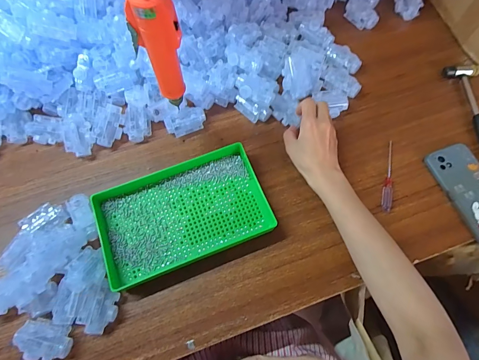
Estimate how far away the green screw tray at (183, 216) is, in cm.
46.1
